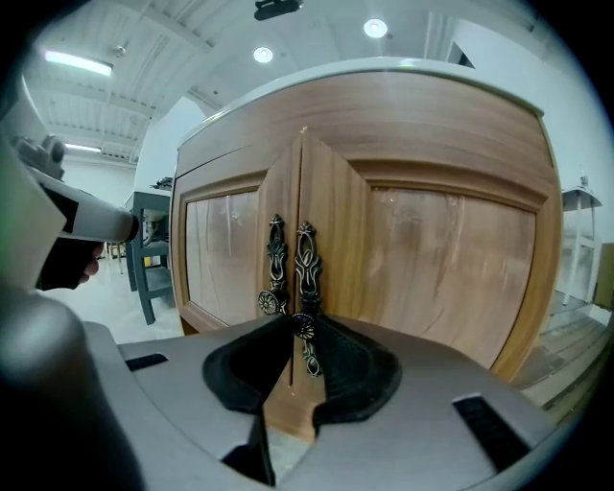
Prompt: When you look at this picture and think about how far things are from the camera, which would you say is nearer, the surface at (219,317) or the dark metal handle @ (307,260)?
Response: the dark metal handle @ (307,260)

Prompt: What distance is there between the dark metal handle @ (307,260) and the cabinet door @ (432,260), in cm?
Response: about 9.8 centimetres

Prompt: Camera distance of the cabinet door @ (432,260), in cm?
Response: about 9.0 centimetres

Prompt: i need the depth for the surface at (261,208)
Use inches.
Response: about 5.3 inches

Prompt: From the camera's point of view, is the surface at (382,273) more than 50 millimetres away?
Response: yep

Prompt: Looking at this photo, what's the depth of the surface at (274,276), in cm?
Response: about 12.1 centimetres

